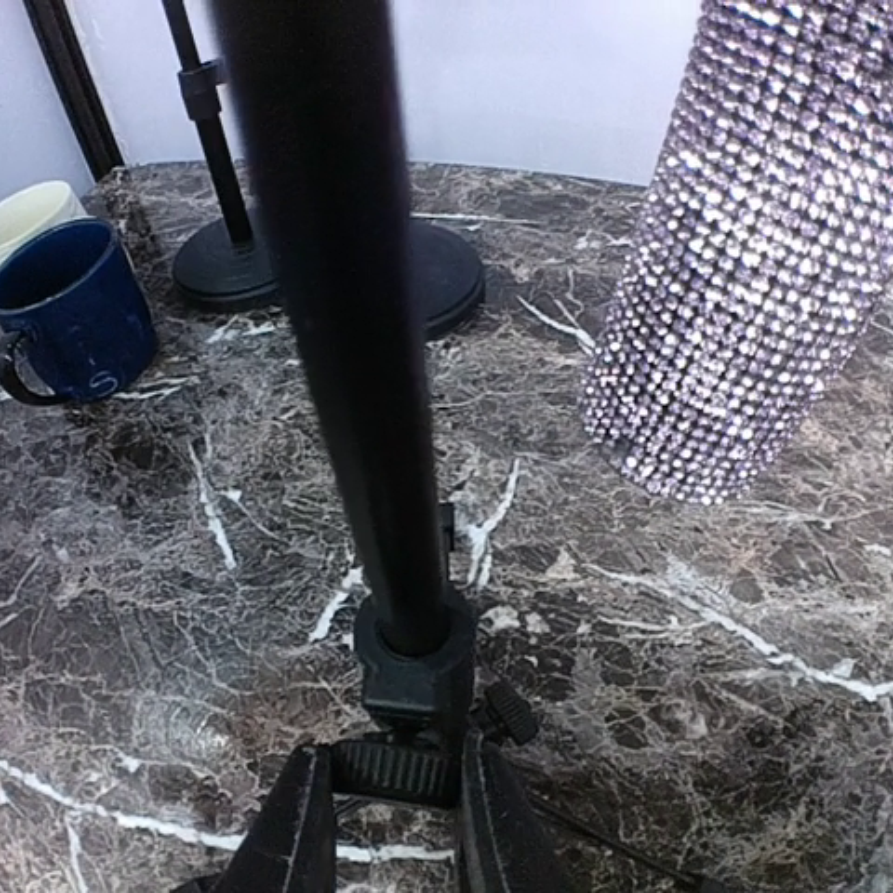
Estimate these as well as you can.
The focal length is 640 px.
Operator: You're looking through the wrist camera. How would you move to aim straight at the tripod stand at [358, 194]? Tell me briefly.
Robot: That's 0.1 inches to the left and 3.4 inches up.
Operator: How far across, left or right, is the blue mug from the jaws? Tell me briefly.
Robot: I'd say 6.8 inches to the left.
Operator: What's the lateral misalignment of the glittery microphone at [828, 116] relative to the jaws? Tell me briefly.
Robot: Probably 1.8 inches to the right.
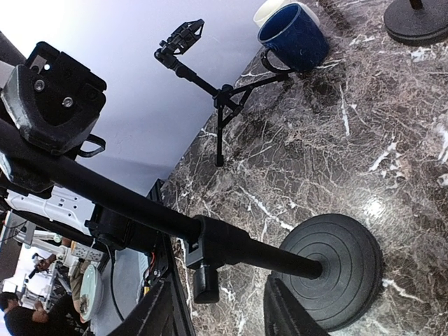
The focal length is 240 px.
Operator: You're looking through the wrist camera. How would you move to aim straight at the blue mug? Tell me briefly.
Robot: That's 4.0 inches to the right and 5.2 inches up.
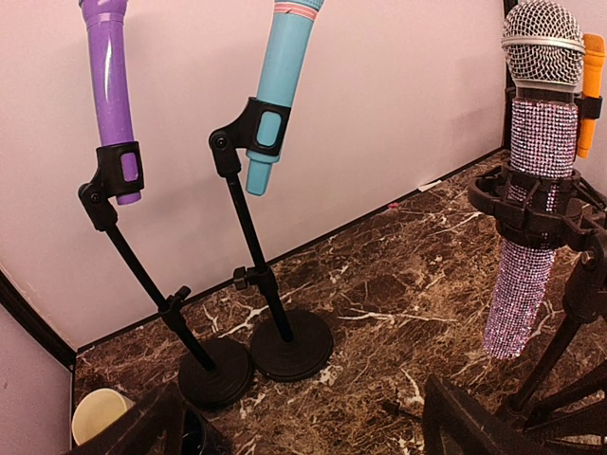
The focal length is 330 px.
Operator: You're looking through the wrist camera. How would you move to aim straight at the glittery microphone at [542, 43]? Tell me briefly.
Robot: That's 4.7 inches to the right and 5.0 inches up.
